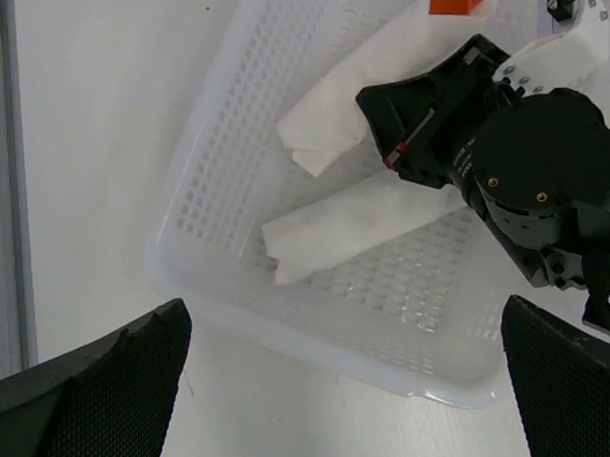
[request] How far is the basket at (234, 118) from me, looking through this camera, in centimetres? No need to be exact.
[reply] 40 centimetres from the camera.
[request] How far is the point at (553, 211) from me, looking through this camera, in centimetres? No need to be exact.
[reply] 22 centimetres from the camera.
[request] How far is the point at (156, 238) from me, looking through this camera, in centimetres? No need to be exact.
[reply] 36 centimetres from the camera.
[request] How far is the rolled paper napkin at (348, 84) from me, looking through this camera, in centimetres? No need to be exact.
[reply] 41 centimetres from the camera.
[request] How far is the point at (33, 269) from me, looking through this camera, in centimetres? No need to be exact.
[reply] 48 centimetres from the camera.
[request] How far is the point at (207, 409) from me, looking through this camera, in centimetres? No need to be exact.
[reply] 43 centimetres from the camera.
